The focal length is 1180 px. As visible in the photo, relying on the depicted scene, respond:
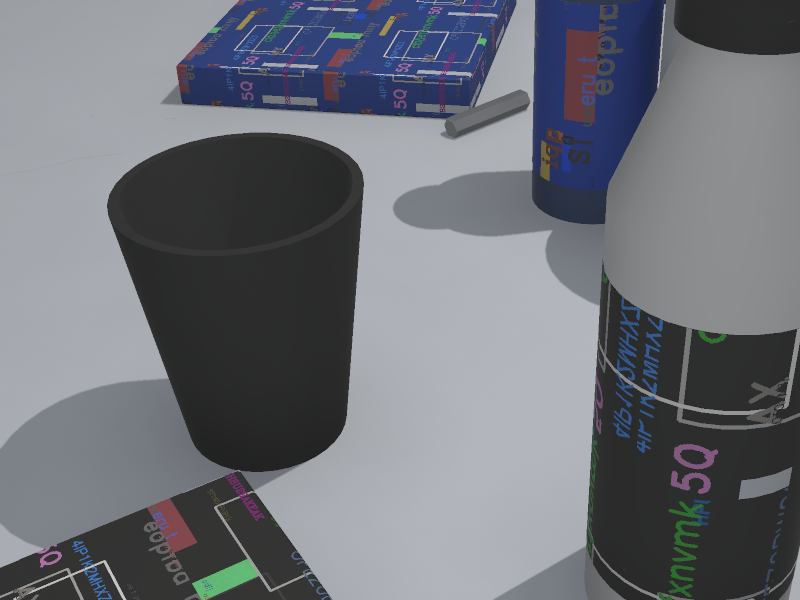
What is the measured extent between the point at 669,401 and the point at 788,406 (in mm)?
24

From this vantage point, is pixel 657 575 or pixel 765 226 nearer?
pixel 765 226

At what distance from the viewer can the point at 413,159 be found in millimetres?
509

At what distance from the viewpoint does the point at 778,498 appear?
0.838ft

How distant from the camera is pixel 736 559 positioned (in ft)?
0.862

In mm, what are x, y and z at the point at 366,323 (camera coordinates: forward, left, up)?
(408, 12, -8)

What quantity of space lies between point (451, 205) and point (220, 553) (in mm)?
224

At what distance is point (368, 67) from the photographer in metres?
0.543

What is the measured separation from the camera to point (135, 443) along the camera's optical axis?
361 millimetres

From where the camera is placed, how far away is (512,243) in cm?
44.8

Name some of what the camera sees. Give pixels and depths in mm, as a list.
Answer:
- cup (254, 305): 305 mm

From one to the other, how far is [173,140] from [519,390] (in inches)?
9.34

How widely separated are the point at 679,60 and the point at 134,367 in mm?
231

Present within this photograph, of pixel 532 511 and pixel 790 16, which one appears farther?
pixel 532 511

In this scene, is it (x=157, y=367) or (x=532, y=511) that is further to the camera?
(x=157, y=367)

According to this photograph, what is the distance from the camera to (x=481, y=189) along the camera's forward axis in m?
0.484

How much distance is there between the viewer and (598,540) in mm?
284

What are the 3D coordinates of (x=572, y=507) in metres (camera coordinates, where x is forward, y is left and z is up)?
(0.329, -0.048, -0.058)
